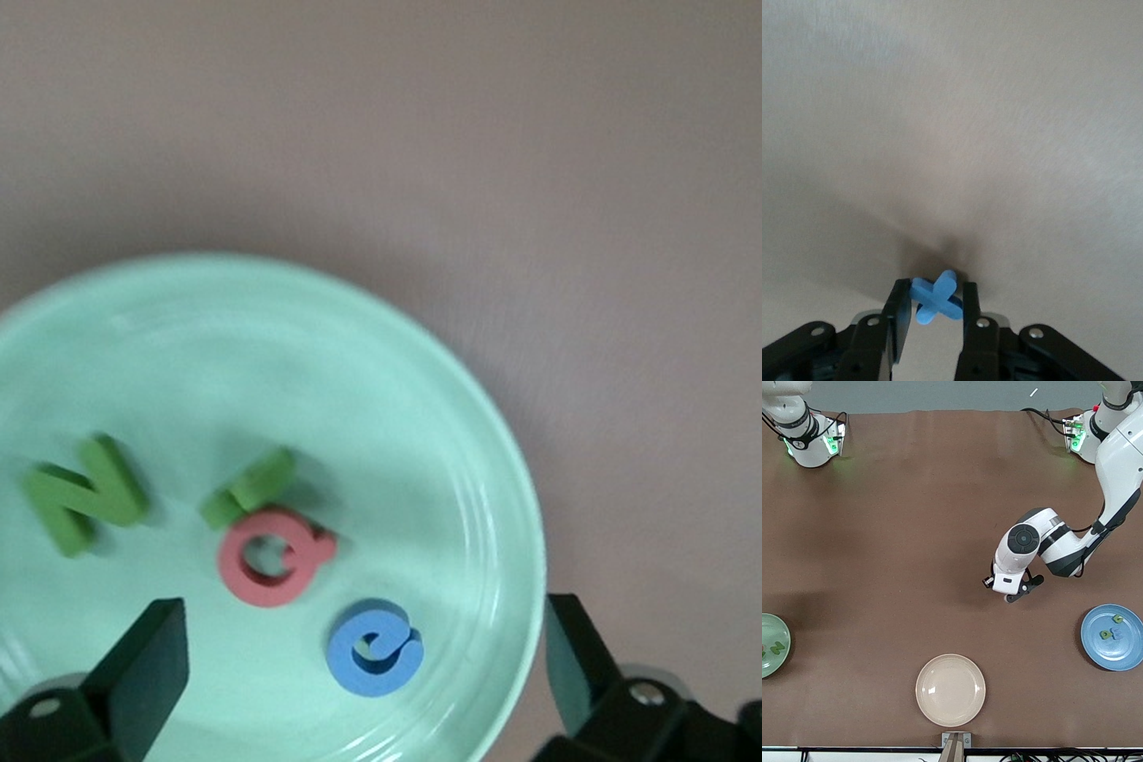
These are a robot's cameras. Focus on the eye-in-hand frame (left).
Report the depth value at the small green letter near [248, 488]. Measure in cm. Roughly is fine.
20

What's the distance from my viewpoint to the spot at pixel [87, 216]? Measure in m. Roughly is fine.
0.20

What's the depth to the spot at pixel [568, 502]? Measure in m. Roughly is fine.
0.21

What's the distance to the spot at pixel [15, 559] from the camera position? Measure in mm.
201

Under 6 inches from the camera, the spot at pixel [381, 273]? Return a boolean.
false

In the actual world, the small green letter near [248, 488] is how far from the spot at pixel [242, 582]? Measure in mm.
32

